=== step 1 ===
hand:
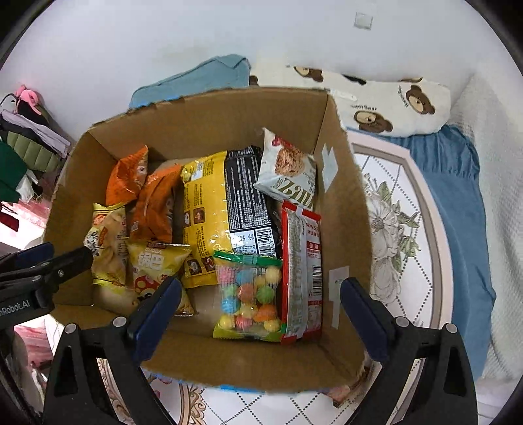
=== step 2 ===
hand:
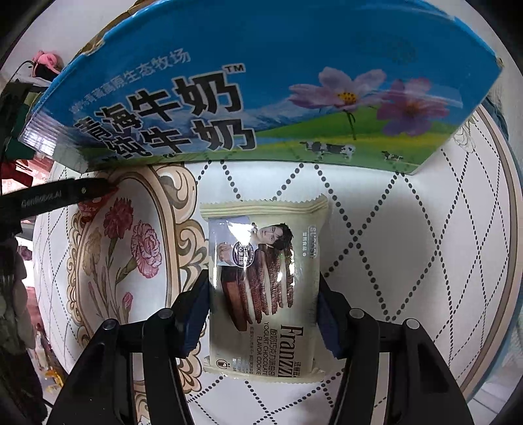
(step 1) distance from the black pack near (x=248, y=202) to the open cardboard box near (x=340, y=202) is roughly 0.102 metres
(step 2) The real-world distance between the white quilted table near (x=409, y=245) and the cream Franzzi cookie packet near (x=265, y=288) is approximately 0.115 metres.
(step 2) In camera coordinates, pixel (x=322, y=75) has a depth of 0.067 metres.
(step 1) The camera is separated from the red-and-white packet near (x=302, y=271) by 0.206 metres.
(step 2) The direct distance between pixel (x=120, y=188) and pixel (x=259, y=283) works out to 0.200 metres.
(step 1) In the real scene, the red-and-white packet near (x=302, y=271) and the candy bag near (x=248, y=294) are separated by 0.062 metres, point to point.
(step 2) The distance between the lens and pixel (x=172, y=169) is 0.177 metres.
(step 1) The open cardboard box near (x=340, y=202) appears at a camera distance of 0.184 metres.
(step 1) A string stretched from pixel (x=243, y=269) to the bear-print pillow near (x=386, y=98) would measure 1.052 metres.
